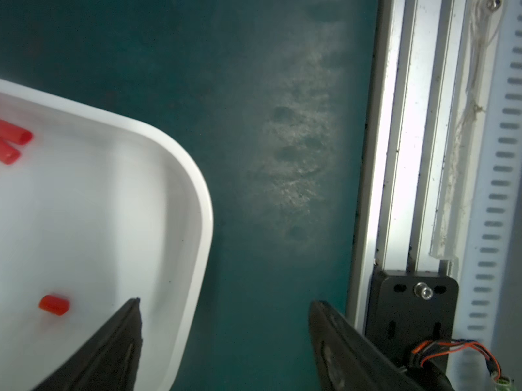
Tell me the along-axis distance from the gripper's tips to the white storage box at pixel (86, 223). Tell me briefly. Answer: 8.0 centimetres along the approach axis.
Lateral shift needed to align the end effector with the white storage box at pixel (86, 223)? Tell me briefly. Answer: About 11.1 centimetres to the left, I think.
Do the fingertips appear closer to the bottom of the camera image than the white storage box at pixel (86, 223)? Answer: Yes.
